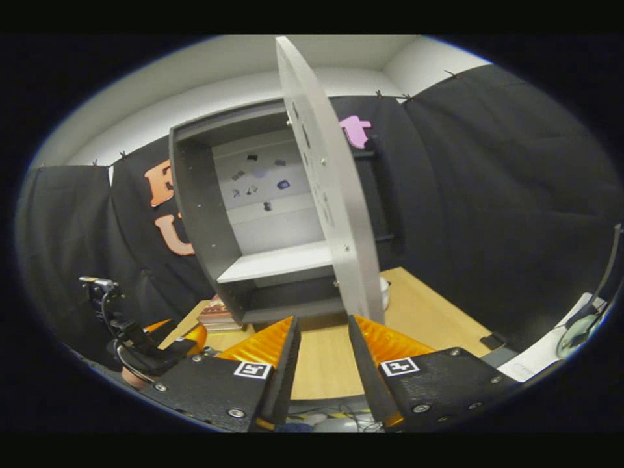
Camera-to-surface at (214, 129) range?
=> ~0.528 m
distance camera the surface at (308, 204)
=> ~0.901 m
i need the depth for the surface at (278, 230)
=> ~0.921 m
